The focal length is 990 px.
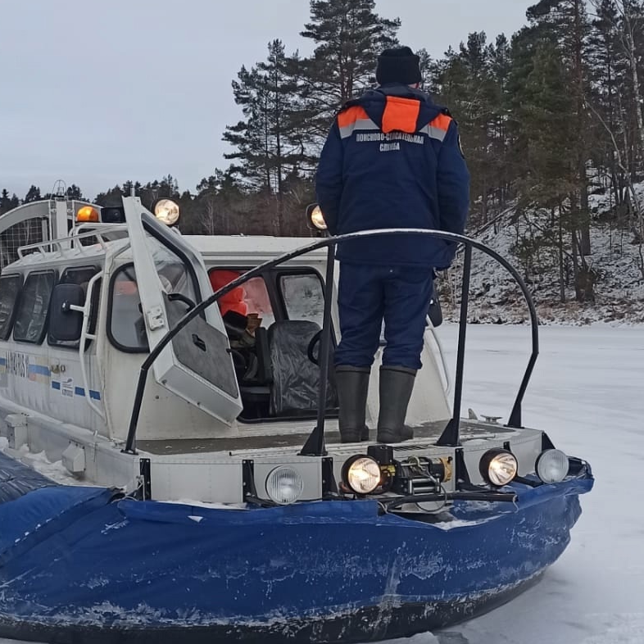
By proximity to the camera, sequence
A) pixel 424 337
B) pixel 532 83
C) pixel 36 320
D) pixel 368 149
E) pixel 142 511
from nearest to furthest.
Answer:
1. pixel 142 511
2. pixel 368 149
3. pixel 424 337
4. pixel 36 320
5. pixel 532 83

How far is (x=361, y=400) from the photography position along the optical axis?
4053 millimetres

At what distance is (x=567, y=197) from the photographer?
3097 cm

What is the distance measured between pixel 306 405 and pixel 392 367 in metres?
0.82

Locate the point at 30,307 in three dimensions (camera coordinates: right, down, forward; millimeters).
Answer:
(-1749, -84, 5994)

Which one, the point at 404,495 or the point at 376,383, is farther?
the point at 376,383

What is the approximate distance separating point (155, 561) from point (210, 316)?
1.47 meters

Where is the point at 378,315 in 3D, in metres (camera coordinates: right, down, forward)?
(0.23, -0.03, 4.07)

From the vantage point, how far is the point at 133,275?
4.62m

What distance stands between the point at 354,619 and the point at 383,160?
1780 millimetres

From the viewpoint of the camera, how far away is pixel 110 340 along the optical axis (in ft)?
14.6

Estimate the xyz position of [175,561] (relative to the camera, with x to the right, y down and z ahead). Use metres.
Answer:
(-0.48, 0.79, 3.24)

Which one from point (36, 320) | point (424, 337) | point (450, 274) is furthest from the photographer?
point (450, 274)

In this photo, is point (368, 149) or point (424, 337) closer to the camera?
point (368, 149)

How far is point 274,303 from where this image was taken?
531cm

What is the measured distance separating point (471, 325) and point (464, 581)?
992 inches

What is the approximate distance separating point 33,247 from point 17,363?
0.93 metres

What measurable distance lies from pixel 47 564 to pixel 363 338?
4.99ft

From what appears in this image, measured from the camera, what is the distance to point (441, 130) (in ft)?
13.3

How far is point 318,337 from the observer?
4.87 metres

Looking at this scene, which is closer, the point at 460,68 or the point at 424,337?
the point at 424,337

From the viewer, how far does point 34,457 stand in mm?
5066

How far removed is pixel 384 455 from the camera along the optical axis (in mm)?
3623
